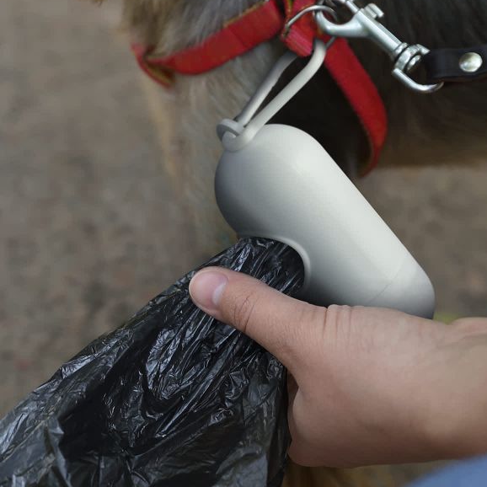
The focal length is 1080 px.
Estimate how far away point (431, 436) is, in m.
0.293
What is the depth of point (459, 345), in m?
0.302
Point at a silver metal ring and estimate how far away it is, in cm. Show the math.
Position in the image: (309, 10)
Edge pixels: (283, 28), (332, 8)
Span in pixels = √((332 - 283)² + (28 - 8)²) = 53 px
Actual span ≈ 1.7 cm
Distance = focal length × actual span / span in pixels = 1080 × 1.7 / 53 = 34.6 cm
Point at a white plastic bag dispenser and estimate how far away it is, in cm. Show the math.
Position in the image: (313, 208)
Edge pixels: (238, 117), (427, 317)
Span in pixels = √((427 - 238)² + (317 - 117)²) = 275 px
Actual span ≈ 8.7 cm
Distance = focal length × actual span / span in pixels = 1080 × 8.7 / 275 = 34.2 cm
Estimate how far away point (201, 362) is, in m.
0.327
